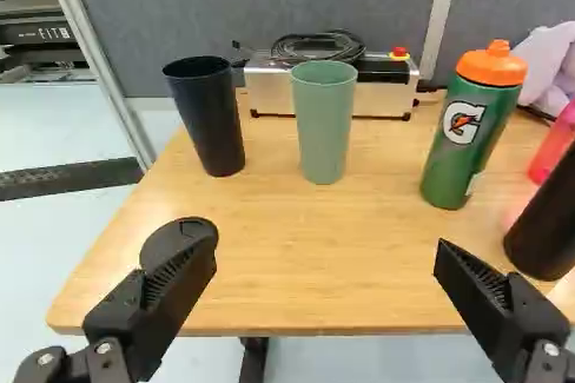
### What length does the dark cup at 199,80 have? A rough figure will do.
18 cm

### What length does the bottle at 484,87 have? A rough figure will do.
22 cm

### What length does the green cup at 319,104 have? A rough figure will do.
18 cm

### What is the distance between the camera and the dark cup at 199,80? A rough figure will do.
35 cm

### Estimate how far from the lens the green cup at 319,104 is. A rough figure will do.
35 cm

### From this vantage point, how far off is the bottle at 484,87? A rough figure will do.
30 cm

